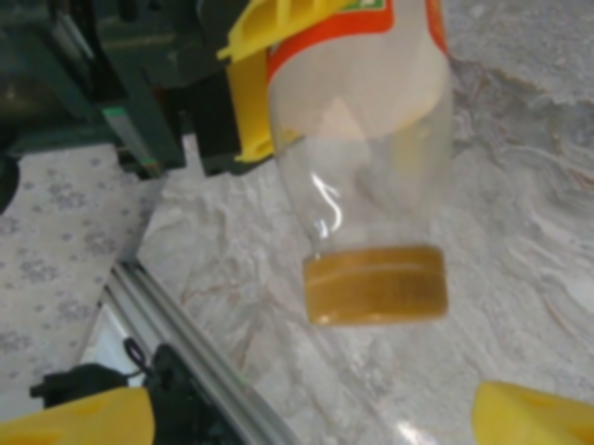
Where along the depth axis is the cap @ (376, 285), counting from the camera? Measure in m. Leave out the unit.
0.099
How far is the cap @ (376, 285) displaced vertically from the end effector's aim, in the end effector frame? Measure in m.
0.022 up
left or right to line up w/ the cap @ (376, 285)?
right
